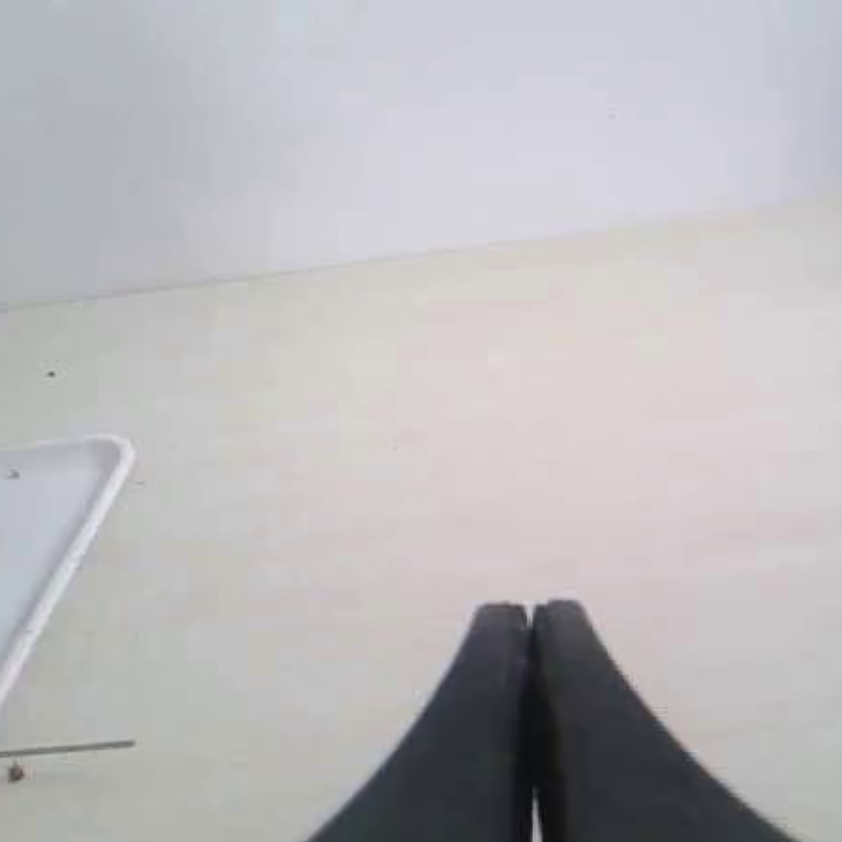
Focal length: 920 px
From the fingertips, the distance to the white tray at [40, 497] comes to 0.402 m.
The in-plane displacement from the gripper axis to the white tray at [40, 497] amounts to 0.227 m to the left and 0.122 m down.
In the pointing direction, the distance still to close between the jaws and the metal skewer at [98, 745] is 0.169 m.
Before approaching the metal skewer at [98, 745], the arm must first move 0.147 m to the left and 0.151 m down.
